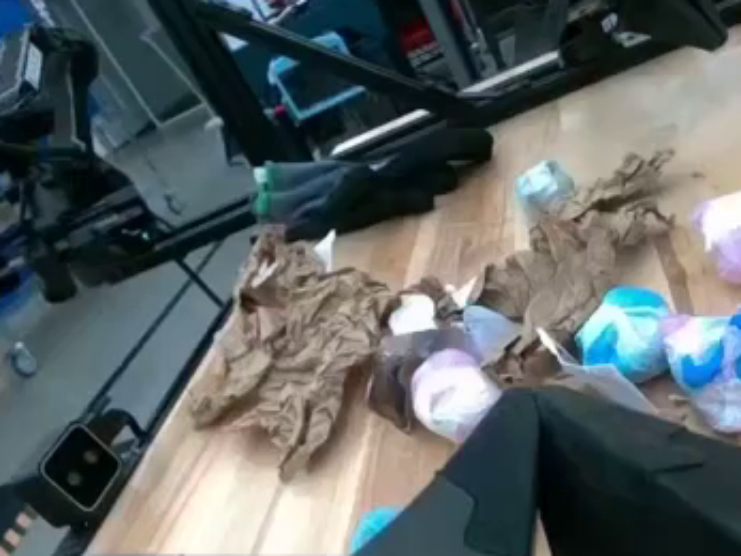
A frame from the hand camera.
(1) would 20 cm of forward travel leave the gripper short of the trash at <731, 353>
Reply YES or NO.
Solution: NO
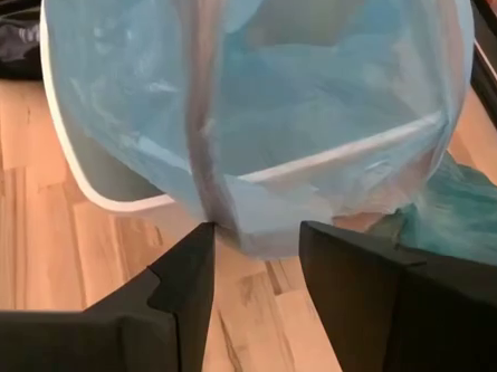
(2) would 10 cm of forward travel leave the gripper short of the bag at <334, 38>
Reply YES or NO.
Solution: YES
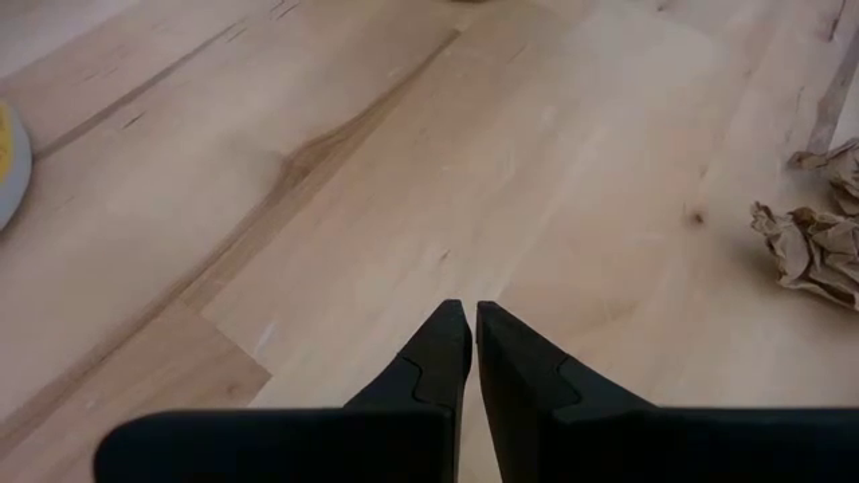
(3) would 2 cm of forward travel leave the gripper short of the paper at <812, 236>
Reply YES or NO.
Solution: YES
